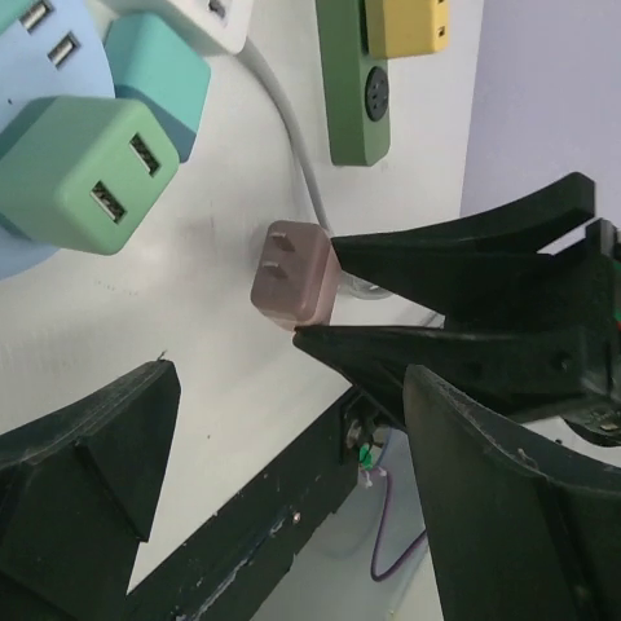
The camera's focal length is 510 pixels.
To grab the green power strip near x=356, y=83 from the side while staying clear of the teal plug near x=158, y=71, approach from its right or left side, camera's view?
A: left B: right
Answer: B
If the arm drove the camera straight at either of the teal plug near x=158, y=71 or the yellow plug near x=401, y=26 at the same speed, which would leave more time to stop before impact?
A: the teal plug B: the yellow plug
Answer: B
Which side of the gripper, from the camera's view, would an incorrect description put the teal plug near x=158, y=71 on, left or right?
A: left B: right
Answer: B
